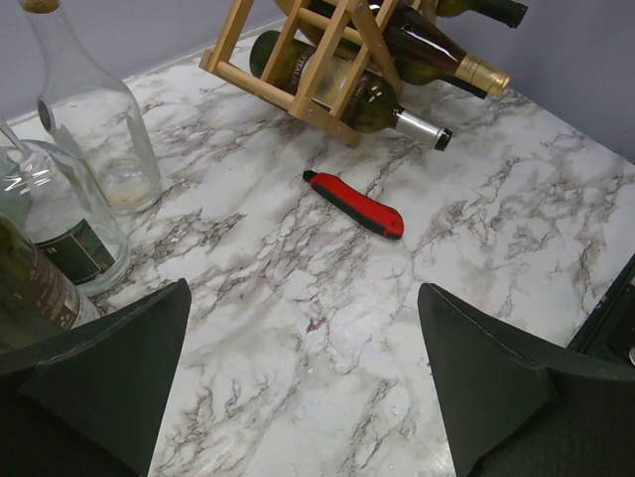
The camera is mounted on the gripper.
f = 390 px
Query: Can you tell me the distance from the gripper's fingers to the wine bottle at x=373, y=109?
Result: Approx. 40.1 cm
Query: Which way to the wooden wine rack at x=329, y=27 from the tool tip, left or right?
Result: Right
Query: What distance along the pointing axis separates the jaws from the wooden wine rack at x=329, y=27?
Result: Approx. 30.1 cm
